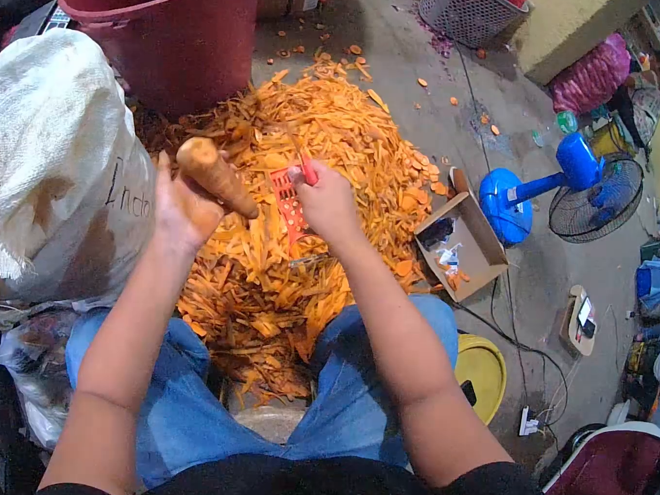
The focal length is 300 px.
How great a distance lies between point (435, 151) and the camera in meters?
0.999

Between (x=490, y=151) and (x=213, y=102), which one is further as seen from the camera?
(x=490, y=151)

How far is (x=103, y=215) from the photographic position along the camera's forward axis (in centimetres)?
35.5

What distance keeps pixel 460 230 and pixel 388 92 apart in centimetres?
55.2

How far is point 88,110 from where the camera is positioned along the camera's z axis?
0.233 meters

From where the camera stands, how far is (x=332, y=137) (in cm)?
67.1

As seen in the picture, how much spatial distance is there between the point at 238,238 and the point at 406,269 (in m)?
0.526

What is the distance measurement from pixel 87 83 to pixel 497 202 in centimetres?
117.1

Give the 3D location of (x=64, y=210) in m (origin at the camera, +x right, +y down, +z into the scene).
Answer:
(-0.308, -0.043, 0.246)

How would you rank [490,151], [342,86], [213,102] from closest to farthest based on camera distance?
[213,102]
[342,86]
[490,151]

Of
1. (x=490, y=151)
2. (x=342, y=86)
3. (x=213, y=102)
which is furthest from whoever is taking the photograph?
(x=490, y=151)

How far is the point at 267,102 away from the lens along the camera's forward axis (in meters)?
0.773

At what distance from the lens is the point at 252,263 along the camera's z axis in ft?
1.839

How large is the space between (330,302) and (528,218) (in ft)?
2.966

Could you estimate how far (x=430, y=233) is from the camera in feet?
2.880

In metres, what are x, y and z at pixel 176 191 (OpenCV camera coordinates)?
(-0.164, -0.061, 0.288)

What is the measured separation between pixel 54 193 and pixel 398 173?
2.688 feet

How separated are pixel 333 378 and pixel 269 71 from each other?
0.912 metres

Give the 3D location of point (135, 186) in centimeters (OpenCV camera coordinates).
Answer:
(-34.2, -11.1, 44.2)

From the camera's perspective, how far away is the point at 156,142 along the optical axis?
2.381 feet

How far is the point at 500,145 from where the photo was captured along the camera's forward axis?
111.6cm
